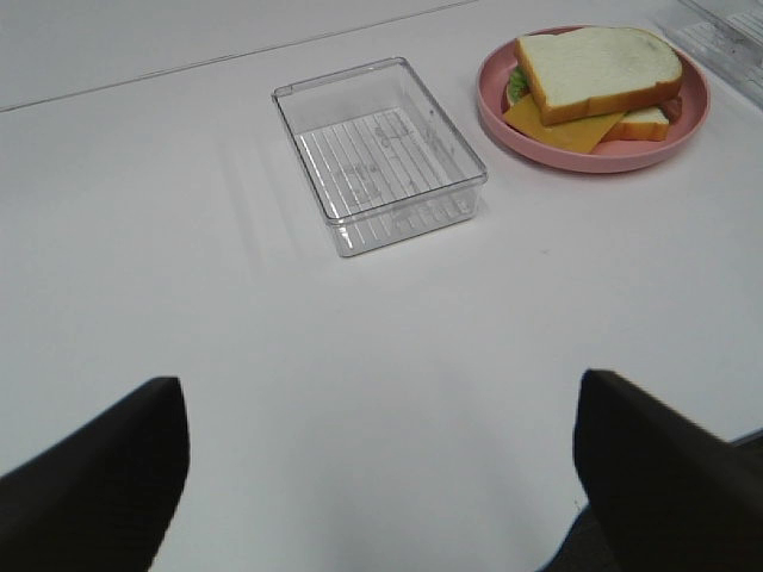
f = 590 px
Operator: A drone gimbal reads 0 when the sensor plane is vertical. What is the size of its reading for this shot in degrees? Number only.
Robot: 52
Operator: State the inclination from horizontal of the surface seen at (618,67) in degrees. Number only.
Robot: 2
